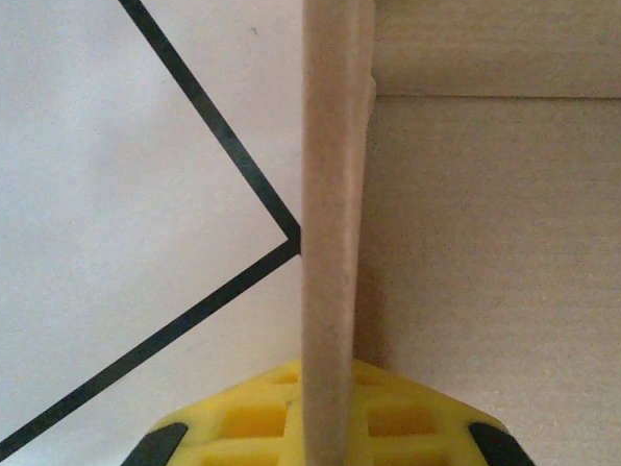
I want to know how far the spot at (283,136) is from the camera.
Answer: Maybe 91 mm.
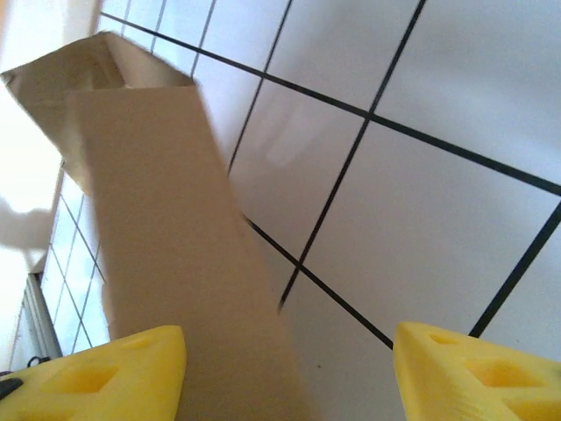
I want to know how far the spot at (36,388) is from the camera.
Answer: Maybe 61 mm.
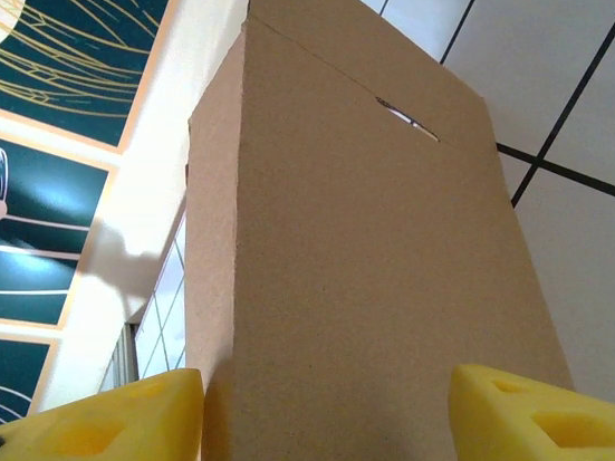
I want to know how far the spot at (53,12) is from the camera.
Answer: Maybe 599 mm.
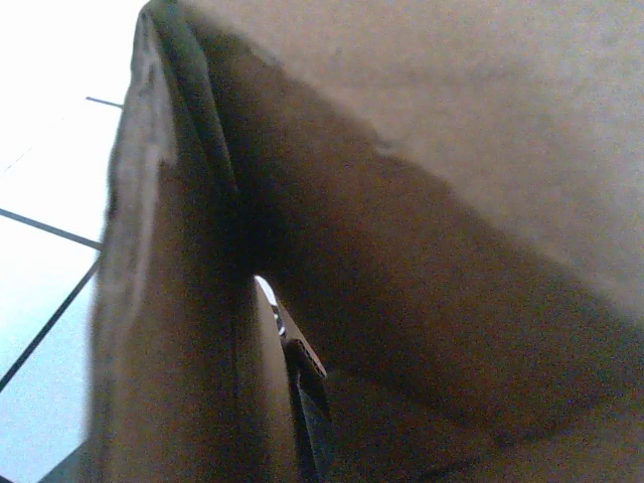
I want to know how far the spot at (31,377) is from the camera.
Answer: Maybe 169 mm.
